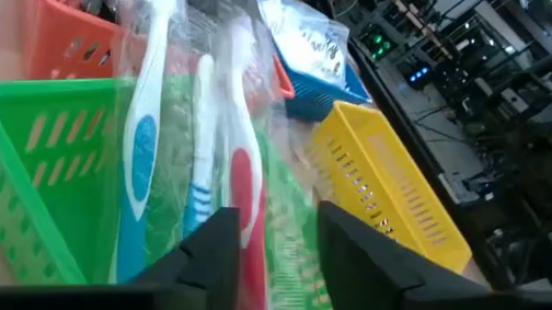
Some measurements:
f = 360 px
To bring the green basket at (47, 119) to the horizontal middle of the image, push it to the right.
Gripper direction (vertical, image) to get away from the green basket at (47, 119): down.
